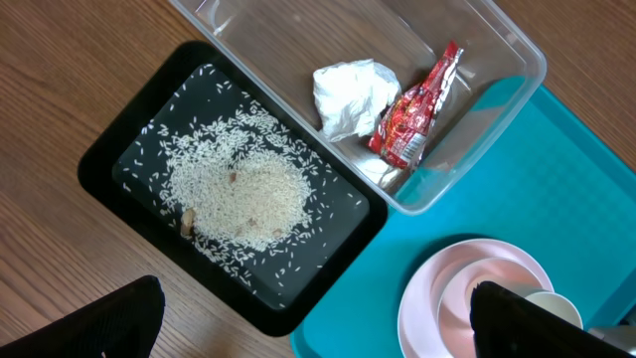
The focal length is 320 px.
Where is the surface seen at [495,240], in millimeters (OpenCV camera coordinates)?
(194, 67, 355)

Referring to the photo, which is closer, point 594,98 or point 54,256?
point 54,256

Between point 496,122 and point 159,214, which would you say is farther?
point 159,214

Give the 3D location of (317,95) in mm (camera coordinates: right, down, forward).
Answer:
(-2, -84, 322)

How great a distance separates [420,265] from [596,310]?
228 mm

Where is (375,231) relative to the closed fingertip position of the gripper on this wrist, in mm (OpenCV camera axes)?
(61, 22, 256)

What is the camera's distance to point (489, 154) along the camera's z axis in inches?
14.64

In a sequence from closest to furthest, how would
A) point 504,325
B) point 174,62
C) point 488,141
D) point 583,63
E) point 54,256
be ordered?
point 504,325
point 488,141
point 174,62
point 54,256
point 583,63

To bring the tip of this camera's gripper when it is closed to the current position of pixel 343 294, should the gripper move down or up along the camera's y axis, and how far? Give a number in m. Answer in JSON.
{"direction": "down", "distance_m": 0.098}

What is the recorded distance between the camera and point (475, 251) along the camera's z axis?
0.359 metres

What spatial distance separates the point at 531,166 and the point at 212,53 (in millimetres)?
384

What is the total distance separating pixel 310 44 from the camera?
0.356 metres

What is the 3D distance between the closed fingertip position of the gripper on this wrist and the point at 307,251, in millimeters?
274

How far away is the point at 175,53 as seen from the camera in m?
0.319

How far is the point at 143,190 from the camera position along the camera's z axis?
351 millimetres

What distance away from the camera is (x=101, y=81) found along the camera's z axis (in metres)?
0.346

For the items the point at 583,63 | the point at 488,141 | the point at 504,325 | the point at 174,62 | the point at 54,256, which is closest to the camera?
the point at 504,325

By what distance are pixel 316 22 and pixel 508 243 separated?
325 millimetres

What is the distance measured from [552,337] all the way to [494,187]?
0.348 metres

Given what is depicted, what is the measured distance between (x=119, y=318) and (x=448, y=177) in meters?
0.268

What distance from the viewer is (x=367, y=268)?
369mm

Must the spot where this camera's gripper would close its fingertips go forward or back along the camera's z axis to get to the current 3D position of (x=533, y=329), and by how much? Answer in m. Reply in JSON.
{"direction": "back", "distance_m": 0.026}

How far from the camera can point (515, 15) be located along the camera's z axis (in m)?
0.371

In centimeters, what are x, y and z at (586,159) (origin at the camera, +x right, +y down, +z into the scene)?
(31.8, -2.4, 38.0)

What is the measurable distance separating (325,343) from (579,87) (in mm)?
425

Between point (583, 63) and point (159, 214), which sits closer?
point (159, 214)

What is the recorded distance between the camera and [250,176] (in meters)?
0.355
